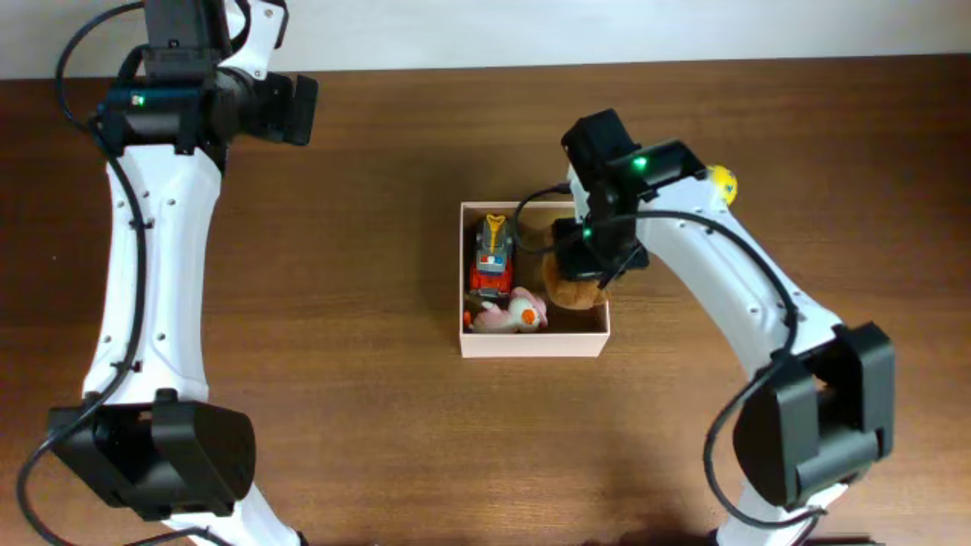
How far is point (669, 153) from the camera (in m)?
0.595
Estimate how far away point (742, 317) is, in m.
0.495
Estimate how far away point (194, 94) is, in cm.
49.2
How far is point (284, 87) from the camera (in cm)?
66.2
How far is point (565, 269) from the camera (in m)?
0.745
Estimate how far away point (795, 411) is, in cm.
44.9
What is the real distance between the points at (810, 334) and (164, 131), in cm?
46.6
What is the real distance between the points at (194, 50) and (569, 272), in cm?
41.5
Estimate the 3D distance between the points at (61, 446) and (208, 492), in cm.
9.9
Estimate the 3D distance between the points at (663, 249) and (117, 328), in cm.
41.1
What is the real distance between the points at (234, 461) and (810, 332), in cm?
40.8
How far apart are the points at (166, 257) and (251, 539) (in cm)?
26.3
